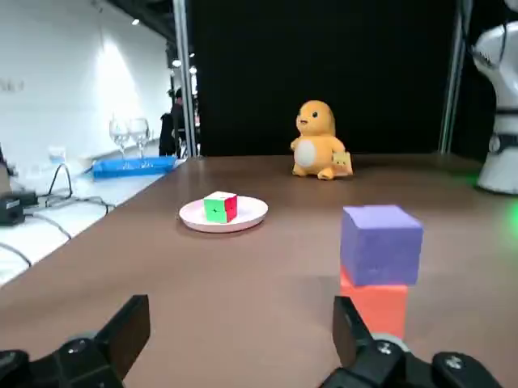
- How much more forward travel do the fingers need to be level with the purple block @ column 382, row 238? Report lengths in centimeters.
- The purple block @ column 382, row 238 lies ahead of the gripper tips, along the gripper axis, by 12.9 cm.
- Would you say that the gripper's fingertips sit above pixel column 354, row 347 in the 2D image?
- Yes.
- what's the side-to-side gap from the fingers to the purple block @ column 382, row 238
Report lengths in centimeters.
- The arm's lateral step to align the jaws with the purple block @ column 382, row 238 is 11.6 cm to the right.
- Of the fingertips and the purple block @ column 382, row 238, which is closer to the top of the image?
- The purple block @ column 382, row 238 is nearer the top of the image than the fingertips.
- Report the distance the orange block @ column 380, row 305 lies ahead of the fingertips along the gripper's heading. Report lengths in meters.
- The forward offset of the orange block @ column 380, row 305 from the gripper's fingertips along the approach axis is 0.139 m.
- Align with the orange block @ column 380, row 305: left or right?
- To bring the tool in line with the orange block @ column 380, row 305, nudge it right.
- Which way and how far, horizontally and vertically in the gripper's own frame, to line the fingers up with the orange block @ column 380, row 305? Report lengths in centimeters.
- To center the orange block @ column 380, row 305 on the tool axis, the gripper moves 12.2 cm to the right and 7.0 cm down.
